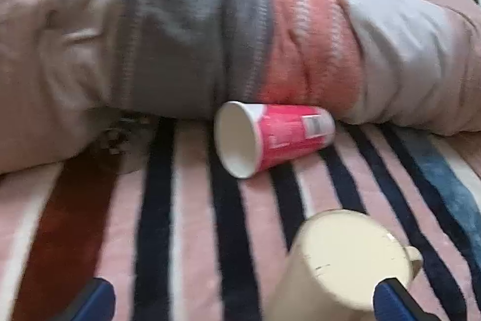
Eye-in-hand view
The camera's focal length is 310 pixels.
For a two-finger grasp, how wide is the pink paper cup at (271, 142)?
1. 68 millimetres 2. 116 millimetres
1

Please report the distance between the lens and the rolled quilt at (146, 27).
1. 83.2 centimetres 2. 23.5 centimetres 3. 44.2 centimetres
2

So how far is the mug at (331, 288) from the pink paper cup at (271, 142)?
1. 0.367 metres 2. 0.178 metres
2

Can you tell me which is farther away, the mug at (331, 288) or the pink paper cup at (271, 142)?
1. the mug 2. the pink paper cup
2

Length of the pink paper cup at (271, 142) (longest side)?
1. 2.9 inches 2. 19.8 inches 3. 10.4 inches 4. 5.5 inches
4

